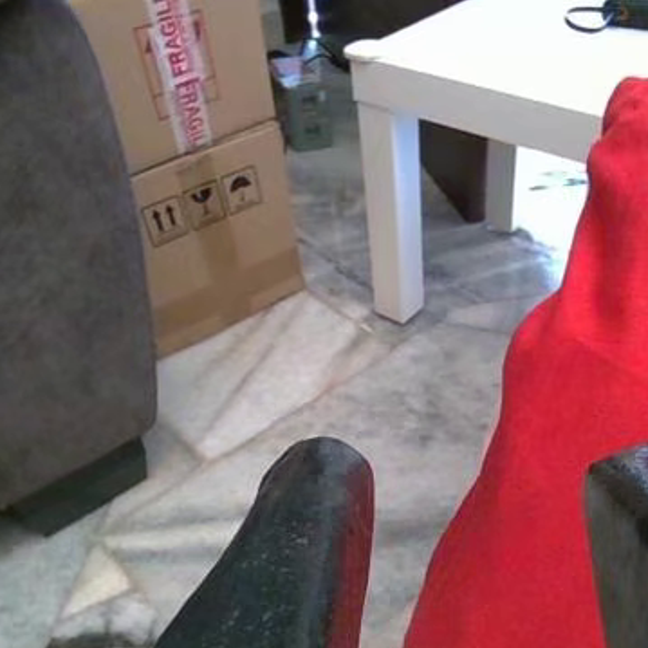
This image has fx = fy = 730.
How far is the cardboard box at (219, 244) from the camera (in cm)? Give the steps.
True size ≈ 21.6 cm
Endpoints: (206, 151), (231, 322)
Apparent size = sqrt((231 - 206)^2 + (322 - 151)^2) = 173 px
Distance = focal length * true size / apparent size = 730 * 21.6 / 173 = 91.1 cm
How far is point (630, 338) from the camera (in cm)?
27.2
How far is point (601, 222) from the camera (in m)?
0.308
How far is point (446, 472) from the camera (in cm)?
79.2
